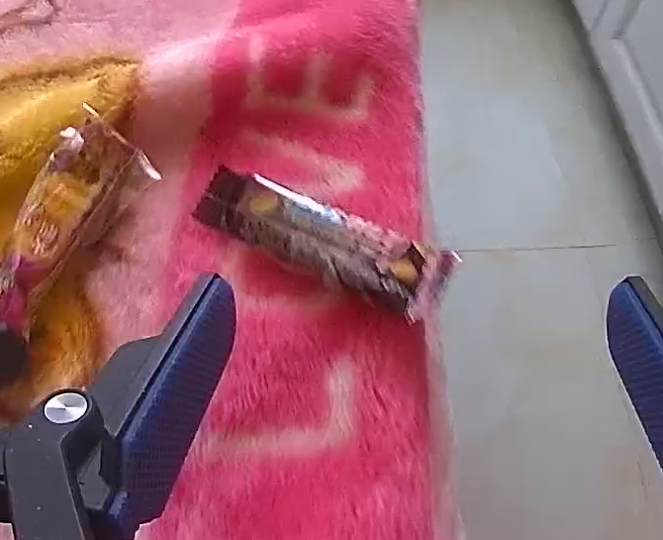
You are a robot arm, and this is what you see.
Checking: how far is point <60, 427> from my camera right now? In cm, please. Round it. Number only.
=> 8
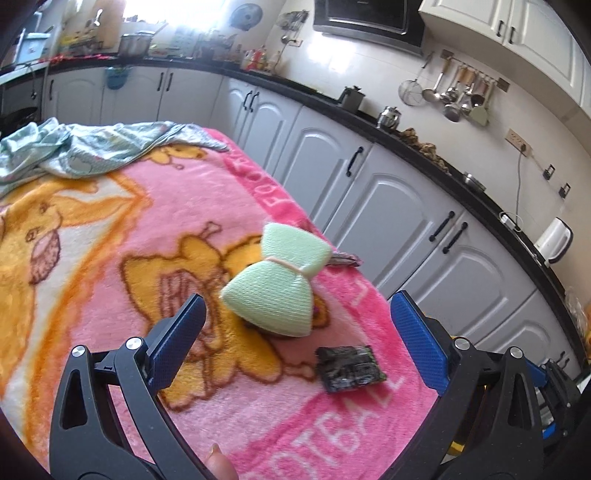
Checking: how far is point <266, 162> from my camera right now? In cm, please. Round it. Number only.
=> 115
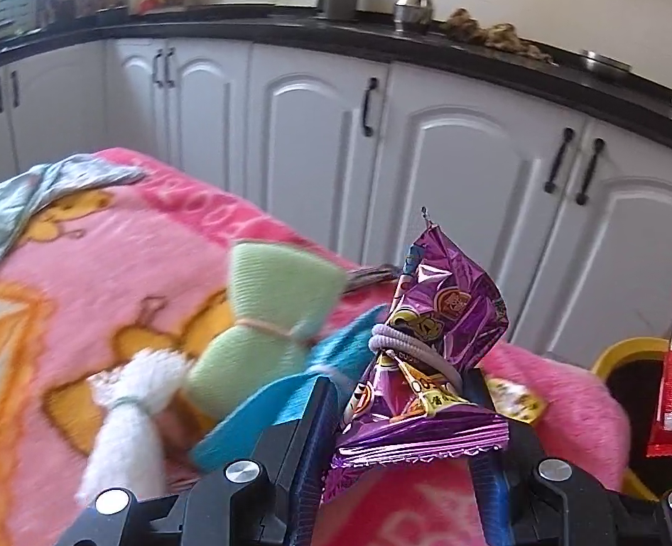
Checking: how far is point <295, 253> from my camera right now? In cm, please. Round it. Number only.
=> 31
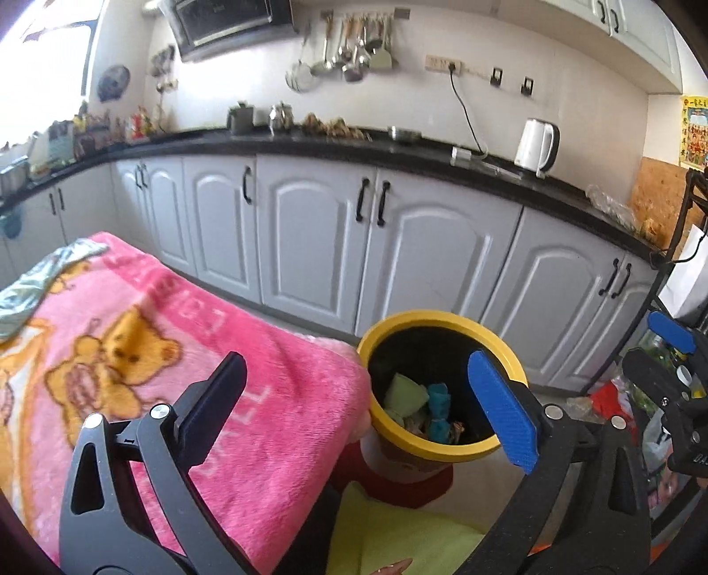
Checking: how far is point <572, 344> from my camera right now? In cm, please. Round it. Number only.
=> 69
